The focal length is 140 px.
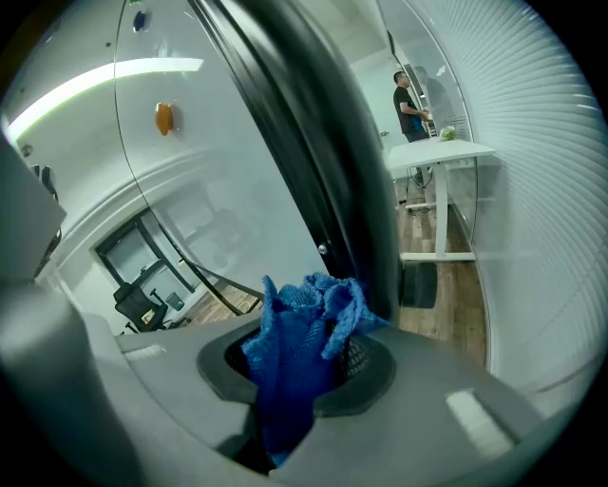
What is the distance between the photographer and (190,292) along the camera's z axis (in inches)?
94.75

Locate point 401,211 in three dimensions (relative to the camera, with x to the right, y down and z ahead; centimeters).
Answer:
(128.8, -38.3, 161.2)

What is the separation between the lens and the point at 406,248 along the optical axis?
1.202 m

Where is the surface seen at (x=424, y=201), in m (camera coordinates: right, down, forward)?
(1.605, -0.526, 1.503)

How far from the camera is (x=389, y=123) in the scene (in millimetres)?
1776

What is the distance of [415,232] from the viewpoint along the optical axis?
1.259 meters

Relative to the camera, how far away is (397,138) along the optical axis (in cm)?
186.9

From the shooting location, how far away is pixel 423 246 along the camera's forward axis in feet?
3.586

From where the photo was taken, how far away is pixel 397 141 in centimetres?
189.8

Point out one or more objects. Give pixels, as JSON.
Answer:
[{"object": "distant person", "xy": [408, 101]}, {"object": "desk", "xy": [437, 153]}, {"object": "bunched cloth", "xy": [294, 352]}]

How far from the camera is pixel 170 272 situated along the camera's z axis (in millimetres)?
2243
